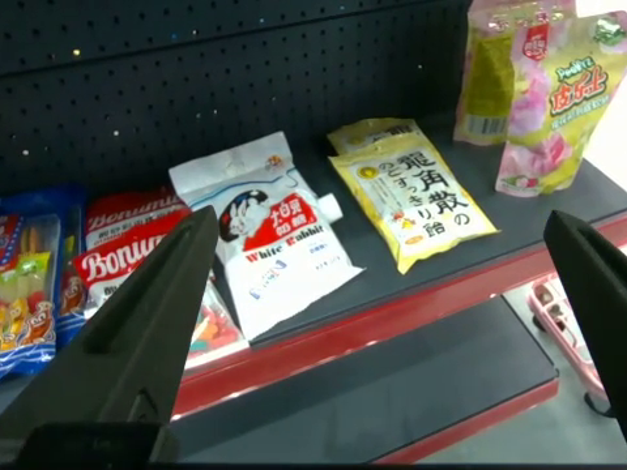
Question: How far into the scene is the spot at (358, 265), counting from the camera? (in mm)
Answer: 466 millimeters

Question: what is distance of the spot at (502, 346) to the camera
(in mm)
Answer: 806 millimeters

Question: Give the depth of the spot at (46, 29) relative to the camera. (in mm)
Answer: 440 millimeters

Question: Is the spot at (196, 118) nearer than 300 millimeters to the camera or not?
Answer: no

Question: I want the depth gap: how far behind the spot at (37, 141) is the spot at (461, 351)? (in mm)
Answer: 296 millimeters

Question: I'd like the distance from the camera to the spot at (118, 167). (in mm)
Answer: 562 millimeters

Question: Could you tell me how far apart the spot at (502, 346) and the spot at (358, 265) really are? (in mm)
Answer: 503 millimeters

